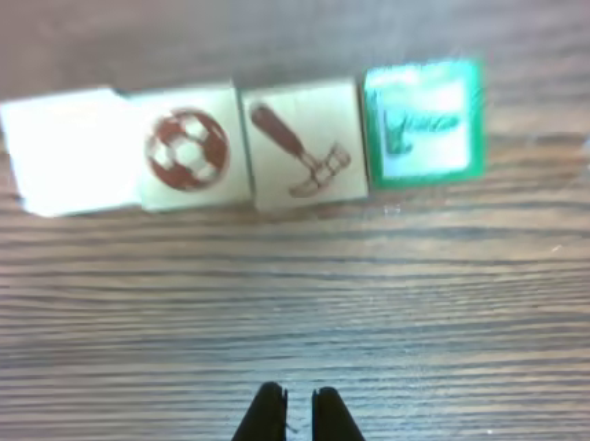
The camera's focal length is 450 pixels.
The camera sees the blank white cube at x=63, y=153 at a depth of 4.6 inches.
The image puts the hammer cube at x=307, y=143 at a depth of 4.6 inches.
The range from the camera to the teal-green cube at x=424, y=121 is 4.5 inches.
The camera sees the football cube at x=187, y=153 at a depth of 4.6 inches.
